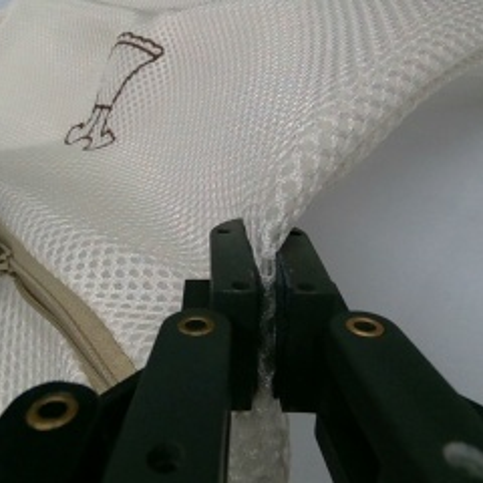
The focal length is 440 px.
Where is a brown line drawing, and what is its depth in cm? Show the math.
Location: (113, 91)
Edges: (86, 150), (144, 37)
Apparent span = √((144 − 86)² + (150 − 37)²) = 127 px
Physical span ≈ 7.3 cm
Depth = focal length × physical span / apparent span = 440 × 7.3 / 127 = 25.3 cm
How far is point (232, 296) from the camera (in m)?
0.08
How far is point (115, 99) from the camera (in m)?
0.25
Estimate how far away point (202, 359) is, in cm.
6.4
